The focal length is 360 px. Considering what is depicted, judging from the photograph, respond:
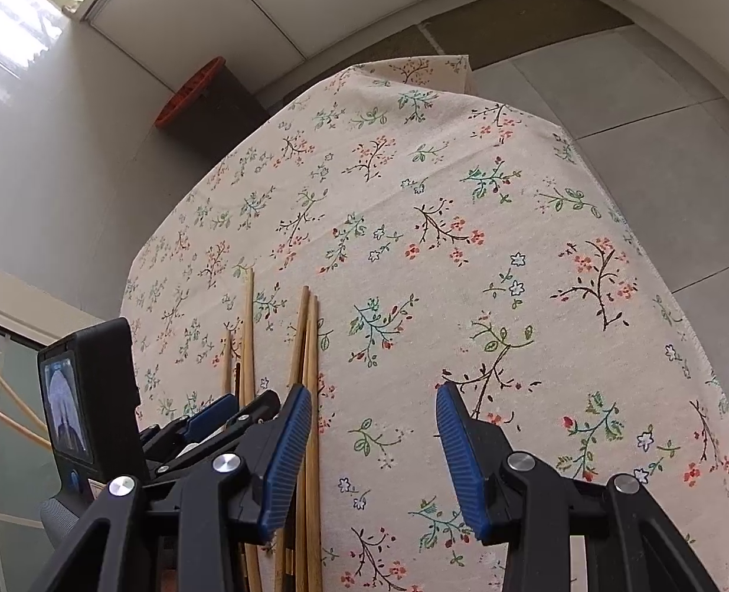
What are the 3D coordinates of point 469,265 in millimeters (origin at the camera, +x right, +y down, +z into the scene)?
(65, -19, 218)

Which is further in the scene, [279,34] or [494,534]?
[279,34]

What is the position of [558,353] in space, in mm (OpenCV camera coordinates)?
(101, 30, 170)

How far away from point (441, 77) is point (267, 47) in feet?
2.535

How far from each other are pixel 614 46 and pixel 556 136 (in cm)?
62.1

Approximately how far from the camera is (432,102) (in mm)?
292

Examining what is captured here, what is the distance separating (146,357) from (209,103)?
68.2 cm

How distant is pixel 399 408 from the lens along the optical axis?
0.206 meters

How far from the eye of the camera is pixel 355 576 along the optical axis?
0.569 feet

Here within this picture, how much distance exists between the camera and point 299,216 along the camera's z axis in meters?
0.327

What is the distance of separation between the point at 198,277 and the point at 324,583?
33.5 cm

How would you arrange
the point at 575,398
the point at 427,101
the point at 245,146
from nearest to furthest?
the point at 575,398, the point at 427,101, the point at 245,146

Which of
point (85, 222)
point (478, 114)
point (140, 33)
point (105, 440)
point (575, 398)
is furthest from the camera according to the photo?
point (140, 33)

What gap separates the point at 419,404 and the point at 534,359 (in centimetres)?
7.0

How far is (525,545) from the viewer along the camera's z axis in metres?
0.050

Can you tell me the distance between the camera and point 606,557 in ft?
0.162

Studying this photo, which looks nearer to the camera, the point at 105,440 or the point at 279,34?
the point at 105,440

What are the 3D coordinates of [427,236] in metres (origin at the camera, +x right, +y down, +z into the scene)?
(0.043, -0.040, 0.243)

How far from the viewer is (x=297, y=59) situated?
0.935m

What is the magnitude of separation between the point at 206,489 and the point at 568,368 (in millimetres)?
171

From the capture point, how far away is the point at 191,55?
0.840 m

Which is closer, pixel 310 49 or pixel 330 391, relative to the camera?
pixel 330 391

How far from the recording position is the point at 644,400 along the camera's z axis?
0.135 meters
